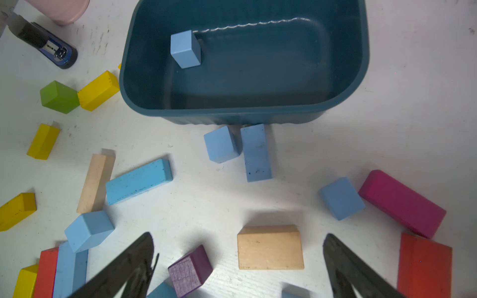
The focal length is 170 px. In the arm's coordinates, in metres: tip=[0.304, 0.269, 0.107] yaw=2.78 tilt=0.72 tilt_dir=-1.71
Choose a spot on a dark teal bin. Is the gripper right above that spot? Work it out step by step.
Dark teal bin: at (285, 52)
Where the gripper would land: (257, 217)
Offset right in the picture: about 0.042 m
Offset up in the picture: about 0.194 m
Picture right, in the arm's axes = (cos(yaw), sin(yaw)) = (cos(2.78), sin(2.78)) = (-0.935, 0.354)
Picture up, in the arm's axes = (-sin(yaw), cos(yaw)) = (-0.354, -0.935)
Move = offset right * picture right + offset up * picture up = 0.042 * (-0.935, 0.354) + 0.194 * (-0.354, -0.935) = (-0.108, -0.167) m
Goal = tip + move = (0.304, 0.269) + (-0.108, -0.167) = (0.196, 0.102) m
Length of the move = sqrt((-0.108)^2 + (-0.167)^2) = 0.199 m
Lined up (within 0.02 m)? 0.199 >= 0.02, so no
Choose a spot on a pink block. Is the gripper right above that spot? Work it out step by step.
Pink block: at (396, 200)
Where the gripper would land: (257, 217)
Offset right in the picture: about 0.132 m
Offset up in the picture: about 0.020 m
Picture right, in the arm's axes = (cos(yaw), sin(yaw)) = (cos(2.78), sin(2.78)) = (-0.935, 0.354)
Picture up, in the arm's axes = (-sin(yaw), cos(yaw)) = (-0.354, -0.935)
Move = offset right * picture right + offset up * picture up = 0.132 * (-0.935, 0.354) + 0.020 * (-0.354, -0.935) = (-0.131, 0.028) m
Goal = tip + move = (0.304, 0.269) + (-0.131, 0.028) = (0.173, 0.297) m
Length of the move = sqrt((-0.131)^2 + 0.028^2) = 0.134 m
Lined up (within 0.02 m)? 0.134 >= 0.02, so no
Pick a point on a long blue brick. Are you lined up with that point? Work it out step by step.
Long blue brick: at (254, 137)
Where the gripper would land: (257, 217)
Offset right in the picture: about 0.000 m
Offset up in the picture: about 0.085 m
Picture right, in the arm's axes = (cos(yaw), sin(yaw)) = (cos(2.78), sin(2.78)) = (-0.935, 0.354)
Picture up, in the arm's axes = (-sin(yaw), cos(yaw)) = (-0.354, -0.935)
Move = offset right * picture right + offset up * picture up = 0.000 * (-0.935, 0.354) + 0.085 * (-0.354, -0.935) = (-0.030, -0.079) m
Goal = tip + move = (0.304, 0.269) + (-0.030, -0.079) = (0.274, 0.190) m
Length of the move = sqrt((-0.030)^2 + (-0.079)^2) = 0.085 m
Lined up (within 0.02 m)? 0.085 >= 0.02, so no
